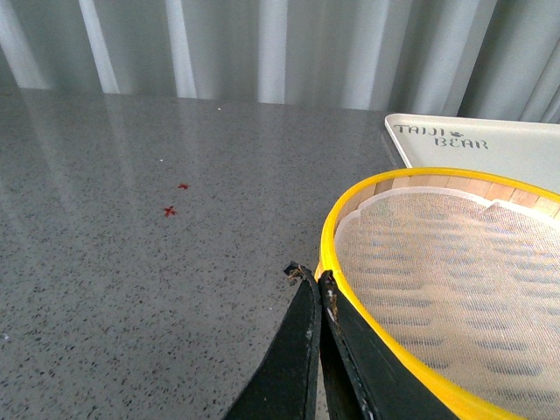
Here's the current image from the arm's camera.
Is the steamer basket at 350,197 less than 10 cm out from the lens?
no
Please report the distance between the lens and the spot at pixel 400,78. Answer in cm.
roughly 60.0 cm
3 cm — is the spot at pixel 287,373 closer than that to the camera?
no
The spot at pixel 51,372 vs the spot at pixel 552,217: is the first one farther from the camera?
no
